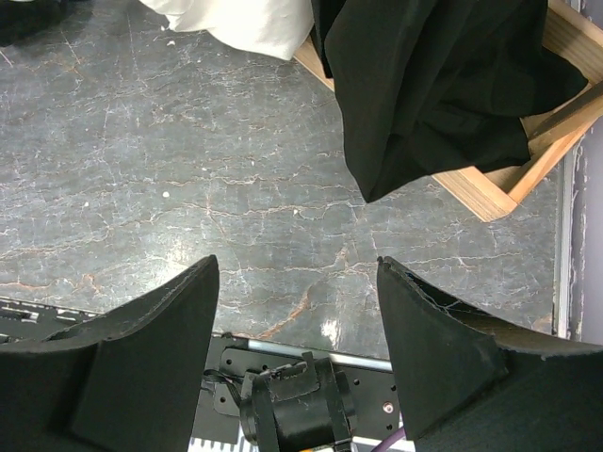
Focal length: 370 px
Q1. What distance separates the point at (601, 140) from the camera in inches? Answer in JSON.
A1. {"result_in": 18}

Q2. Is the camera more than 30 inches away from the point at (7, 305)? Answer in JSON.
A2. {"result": false}

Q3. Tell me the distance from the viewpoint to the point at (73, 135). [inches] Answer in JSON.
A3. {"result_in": 18}

